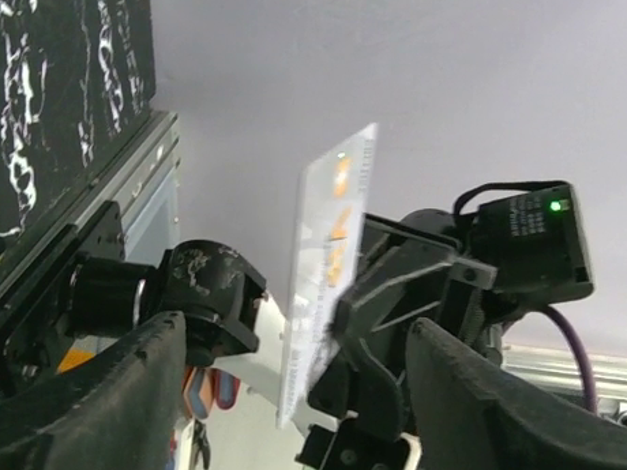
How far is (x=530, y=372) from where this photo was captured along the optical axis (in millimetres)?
801

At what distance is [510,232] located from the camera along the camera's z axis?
32.1 cm

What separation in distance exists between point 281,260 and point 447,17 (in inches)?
14.17

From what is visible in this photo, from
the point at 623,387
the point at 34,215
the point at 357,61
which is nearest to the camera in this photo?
the point at 34,215

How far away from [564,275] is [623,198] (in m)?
0.436

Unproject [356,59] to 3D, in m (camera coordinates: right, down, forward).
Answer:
(0.045, -0.184, 0.627)

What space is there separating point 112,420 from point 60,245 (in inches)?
15.27

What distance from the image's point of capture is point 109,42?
0.495m

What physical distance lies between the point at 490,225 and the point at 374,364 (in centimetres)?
12.8

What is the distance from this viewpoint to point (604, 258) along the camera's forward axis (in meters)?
0.721

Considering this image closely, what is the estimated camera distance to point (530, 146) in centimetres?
65.7

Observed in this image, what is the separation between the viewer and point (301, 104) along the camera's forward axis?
0.661 meters

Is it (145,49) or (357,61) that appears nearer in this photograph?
(145,49)

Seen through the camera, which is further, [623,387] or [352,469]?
[623,387]

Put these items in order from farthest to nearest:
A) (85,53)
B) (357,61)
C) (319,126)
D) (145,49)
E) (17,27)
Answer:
(319,126)
(357,61)
(145,49)
(85,53)
(17,27)

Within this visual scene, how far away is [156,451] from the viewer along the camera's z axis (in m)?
0.114

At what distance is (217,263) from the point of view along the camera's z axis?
440mm

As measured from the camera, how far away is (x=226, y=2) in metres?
0.607

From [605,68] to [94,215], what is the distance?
20.31 inches

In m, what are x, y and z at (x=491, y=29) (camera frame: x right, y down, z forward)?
(0.177, -0.205, 0.596)

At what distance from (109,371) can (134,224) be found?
522 mm

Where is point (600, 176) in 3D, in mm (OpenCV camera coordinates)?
(321, -65, 666)
